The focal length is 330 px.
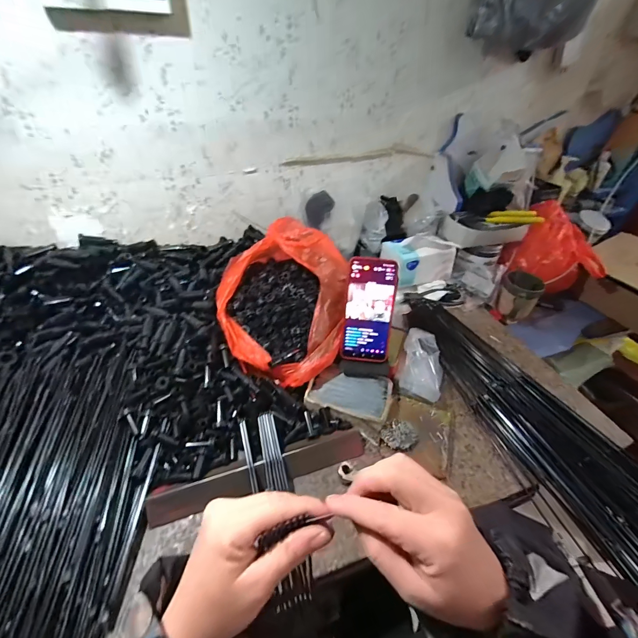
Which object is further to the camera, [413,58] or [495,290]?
[495,290]

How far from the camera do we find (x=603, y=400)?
123.4 centimetres

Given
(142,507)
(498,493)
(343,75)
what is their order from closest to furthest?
(142,507) < (498,493) < (343,75)

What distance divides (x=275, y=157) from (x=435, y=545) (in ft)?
2.35

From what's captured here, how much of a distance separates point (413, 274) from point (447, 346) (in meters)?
0.19

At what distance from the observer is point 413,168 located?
0.84 metres

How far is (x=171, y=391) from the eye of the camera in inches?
19.25

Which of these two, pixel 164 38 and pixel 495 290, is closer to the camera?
pixel 164 38

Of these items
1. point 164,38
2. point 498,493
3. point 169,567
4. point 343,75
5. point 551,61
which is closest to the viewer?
point 169,567

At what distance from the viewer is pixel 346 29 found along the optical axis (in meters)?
0.60

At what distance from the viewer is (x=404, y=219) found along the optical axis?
82.6cm

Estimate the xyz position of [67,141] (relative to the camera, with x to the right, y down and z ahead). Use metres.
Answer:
(-0.430, -0.304, 0.568)

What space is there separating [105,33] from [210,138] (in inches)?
7.84

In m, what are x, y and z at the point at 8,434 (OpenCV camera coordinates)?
(-0.389, 0.145, 0.415)

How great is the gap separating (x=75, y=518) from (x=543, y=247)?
100.4 cm

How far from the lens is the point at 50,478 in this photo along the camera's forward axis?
1.284 feet

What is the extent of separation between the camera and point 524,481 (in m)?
0.47

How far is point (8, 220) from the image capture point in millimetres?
621

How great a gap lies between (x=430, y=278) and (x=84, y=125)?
732 mm

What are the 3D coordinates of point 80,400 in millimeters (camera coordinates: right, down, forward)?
(-331, 113, 461)

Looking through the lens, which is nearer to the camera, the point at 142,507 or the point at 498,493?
the point at 142,507

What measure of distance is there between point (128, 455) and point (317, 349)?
0.955 feet

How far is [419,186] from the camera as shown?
874 millimetres
